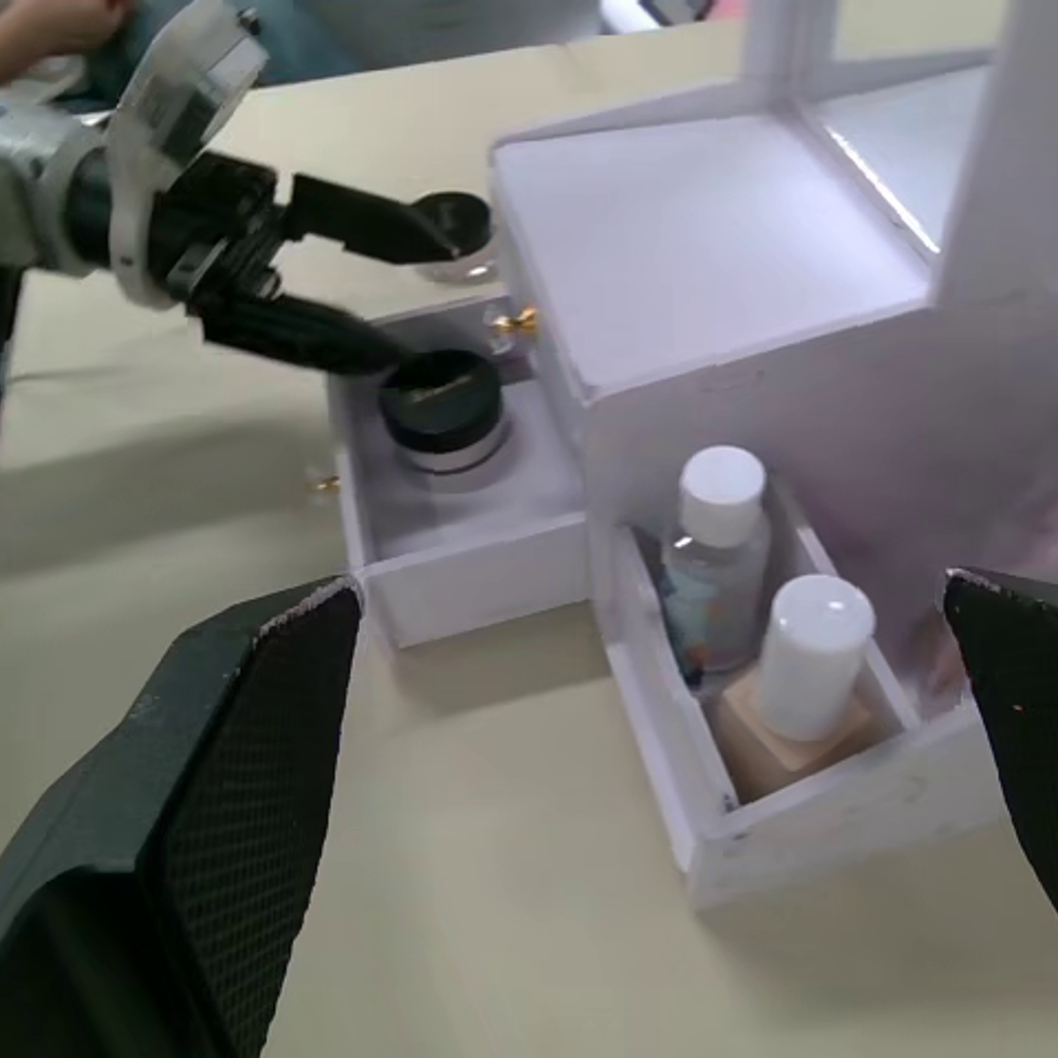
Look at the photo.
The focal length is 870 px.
Of the drawer located at (479, 549) and the compact located at (439, 402), which one is farther from the camera? Answer: The more distant is the compact.
Give me the width of the compact located at (439, 402), please. No need to be exact. Answer: That'd be about 2 inches.
